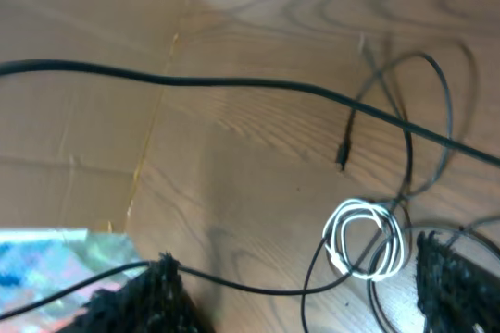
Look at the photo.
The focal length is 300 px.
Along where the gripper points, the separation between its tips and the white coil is 10.4 inches.
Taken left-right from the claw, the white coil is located 3.4 inches right.
